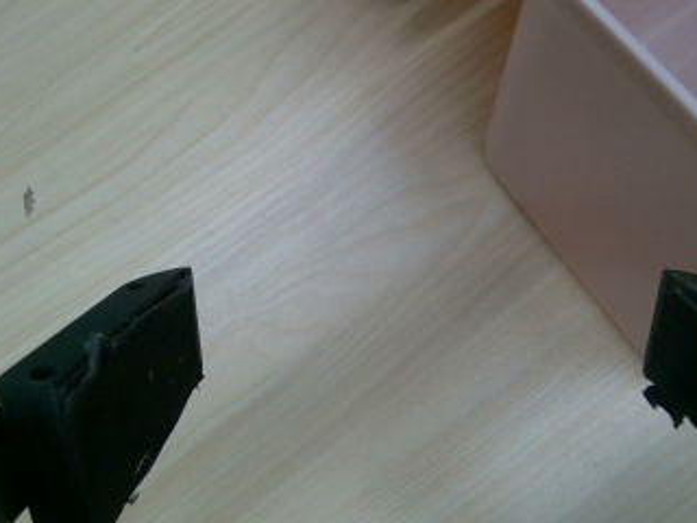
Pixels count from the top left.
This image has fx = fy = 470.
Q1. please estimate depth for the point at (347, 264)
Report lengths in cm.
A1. 23 centimeters.

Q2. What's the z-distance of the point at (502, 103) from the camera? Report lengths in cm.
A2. 18 centimeters.

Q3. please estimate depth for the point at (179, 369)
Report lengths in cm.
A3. 9 centimeters.

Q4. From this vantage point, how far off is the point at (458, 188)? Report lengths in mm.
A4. 228 millimeters.

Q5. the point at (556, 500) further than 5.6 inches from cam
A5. Yes.

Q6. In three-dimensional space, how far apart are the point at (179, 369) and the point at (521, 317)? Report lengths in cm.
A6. 17 centimeters.

